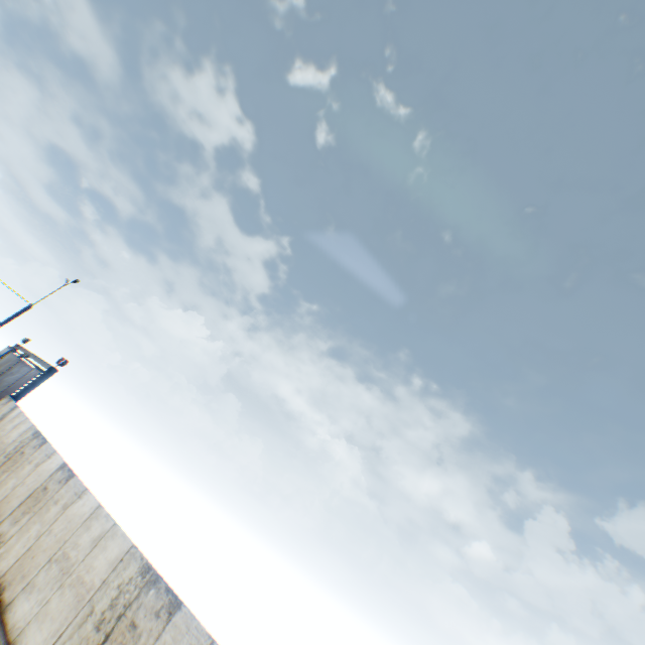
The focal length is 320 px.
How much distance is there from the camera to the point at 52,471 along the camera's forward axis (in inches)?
481

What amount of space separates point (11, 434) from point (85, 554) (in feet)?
34.6

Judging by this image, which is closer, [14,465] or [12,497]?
[12,497]

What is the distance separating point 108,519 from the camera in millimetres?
9586

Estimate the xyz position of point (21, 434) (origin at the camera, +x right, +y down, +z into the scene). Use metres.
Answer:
(-14.07, 5.25, 15.08)

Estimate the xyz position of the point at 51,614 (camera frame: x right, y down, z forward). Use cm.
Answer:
(-671, 723, 799)

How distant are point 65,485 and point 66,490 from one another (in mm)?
301

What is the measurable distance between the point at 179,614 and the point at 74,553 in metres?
4.47

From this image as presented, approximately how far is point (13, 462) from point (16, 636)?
819 cm

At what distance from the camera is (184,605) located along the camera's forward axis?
7141 mm

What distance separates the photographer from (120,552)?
8609 mm

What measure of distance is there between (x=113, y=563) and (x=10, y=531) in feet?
17.4

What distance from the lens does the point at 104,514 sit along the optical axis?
978cm

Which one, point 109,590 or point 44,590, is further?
point 44,590

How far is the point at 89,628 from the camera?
742 centimetres

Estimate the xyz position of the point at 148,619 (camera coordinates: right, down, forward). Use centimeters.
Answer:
(-384, 656, 712)

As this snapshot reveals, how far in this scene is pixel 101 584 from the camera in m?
8.13

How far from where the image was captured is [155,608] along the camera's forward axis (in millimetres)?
7246

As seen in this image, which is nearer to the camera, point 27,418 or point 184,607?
point 184,607

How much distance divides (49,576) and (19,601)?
2.63ft

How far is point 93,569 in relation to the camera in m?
8.51

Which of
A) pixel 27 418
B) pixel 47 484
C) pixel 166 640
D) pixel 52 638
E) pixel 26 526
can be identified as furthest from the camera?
pixel 27 418

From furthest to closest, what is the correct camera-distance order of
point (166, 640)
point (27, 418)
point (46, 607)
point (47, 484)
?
point (27, 418) > point (47, 484) > point (46, 607) > point (166, 640)
